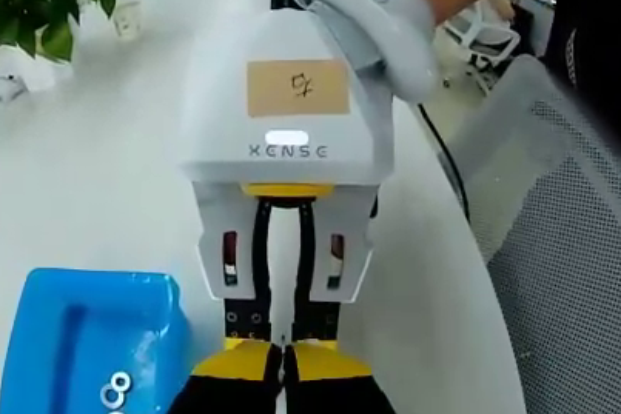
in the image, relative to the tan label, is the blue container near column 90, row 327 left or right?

Left

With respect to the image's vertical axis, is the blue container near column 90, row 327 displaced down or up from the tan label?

Down

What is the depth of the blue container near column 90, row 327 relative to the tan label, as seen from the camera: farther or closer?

Farther

